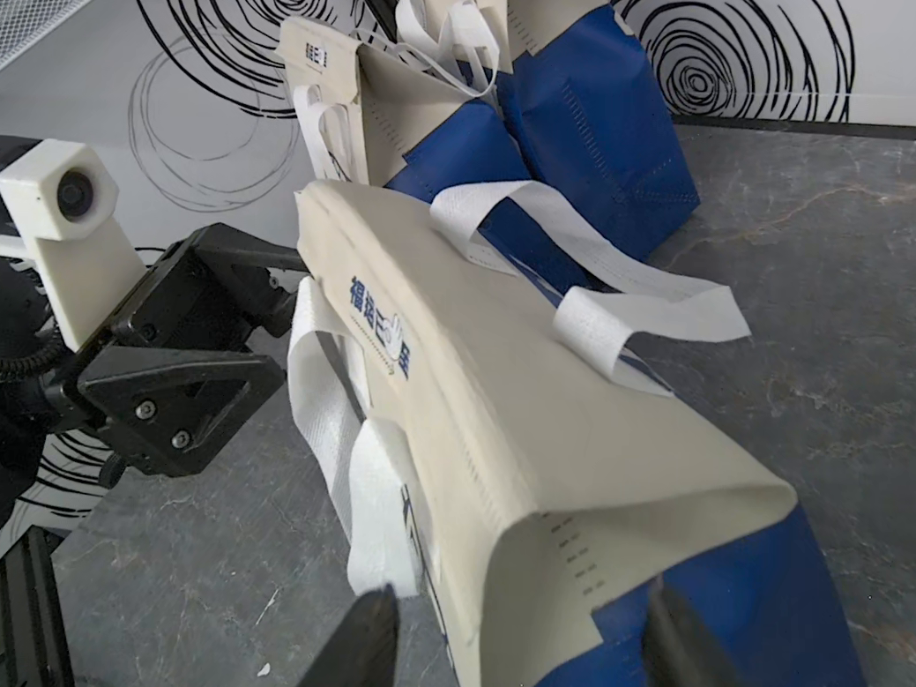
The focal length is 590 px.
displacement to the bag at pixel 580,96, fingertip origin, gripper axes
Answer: Right 0.038 m / up 0.008 m / forward 0.361 m.
